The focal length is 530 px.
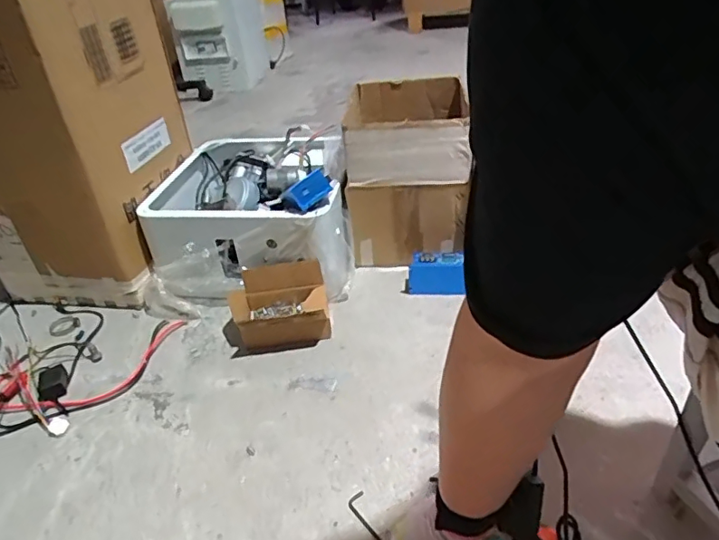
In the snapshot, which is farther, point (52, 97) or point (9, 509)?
point (52, 97)

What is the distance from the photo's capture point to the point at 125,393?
2.951ft

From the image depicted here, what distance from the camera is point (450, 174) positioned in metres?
1.042

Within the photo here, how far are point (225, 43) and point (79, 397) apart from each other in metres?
1.592

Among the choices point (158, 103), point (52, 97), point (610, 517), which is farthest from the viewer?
point (158, 103)

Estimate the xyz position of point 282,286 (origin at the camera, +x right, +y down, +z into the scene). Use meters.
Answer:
(-0.152, 0.033, 1.048)

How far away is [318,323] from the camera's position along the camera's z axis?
954 millimetres

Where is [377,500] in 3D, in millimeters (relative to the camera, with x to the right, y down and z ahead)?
(24, 310, 717)

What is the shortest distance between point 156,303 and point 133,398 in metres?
0.222

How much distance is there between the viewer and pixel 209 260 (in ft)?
3.409

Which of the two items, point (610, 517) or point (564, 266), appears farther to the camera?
point (610, 517)

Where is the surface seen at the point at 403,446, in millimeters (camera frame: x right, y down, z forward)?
(65, 260, 788)

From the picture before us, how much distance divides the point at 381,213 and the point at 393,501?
56.5 cm

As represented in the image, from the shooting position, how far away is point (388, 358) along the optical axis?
93.1 cm

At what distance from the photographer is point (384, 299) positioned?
3.505ft

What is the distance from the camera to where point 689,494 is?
64.6 centimetres

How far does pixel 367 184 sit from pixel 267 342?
358 millimetres

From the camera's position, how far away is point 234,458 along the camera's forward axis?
2.606ft

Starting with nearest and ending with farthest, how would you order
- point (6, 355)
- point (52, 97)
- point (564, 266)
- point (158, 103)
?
point (564, 266), point (52, 97), point (6, 355), point (158, 103)

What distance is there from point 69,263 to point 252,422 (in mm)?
599

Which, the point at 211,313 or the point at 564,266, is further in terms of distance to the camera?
the point at 211,313

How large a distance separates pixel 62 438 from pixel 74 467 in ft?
0.220

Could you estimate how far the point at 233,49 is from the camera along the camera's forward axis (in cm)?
206.1
